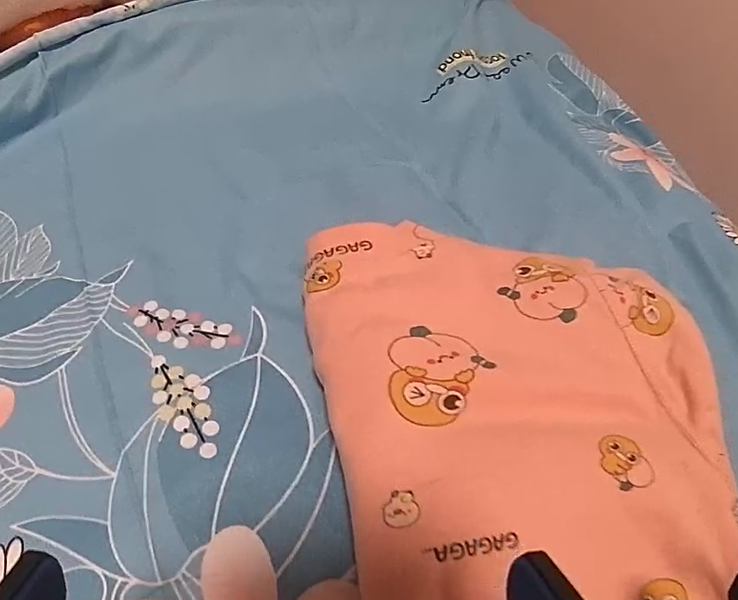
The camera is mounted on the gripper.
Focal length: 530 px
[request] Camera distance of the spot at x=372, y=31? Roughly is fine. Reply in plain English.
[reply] Somewhere near 463 mm.
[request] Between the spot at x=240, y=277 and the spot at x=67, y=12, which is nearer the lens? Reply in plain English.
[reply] That would be the spot at x=240, y=277.
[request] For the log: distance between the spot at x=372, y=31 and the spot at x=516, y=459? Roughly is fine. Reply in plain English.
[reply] Close to 421 mm.
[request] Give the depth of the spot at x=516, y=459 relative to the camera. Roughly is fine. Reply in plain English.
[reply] About 191 mm from the camera.
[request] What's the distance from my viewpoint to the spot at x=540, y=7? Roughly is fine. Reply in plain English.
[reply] About 1002 mm from the camera.
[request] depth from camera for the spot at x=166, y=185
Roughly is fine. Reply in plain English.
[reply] 336 mm from the camera.
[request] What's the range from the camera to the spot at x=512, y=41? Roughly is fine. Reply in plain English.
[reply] The camera is 509 mm from the spot at x=512, y=41.
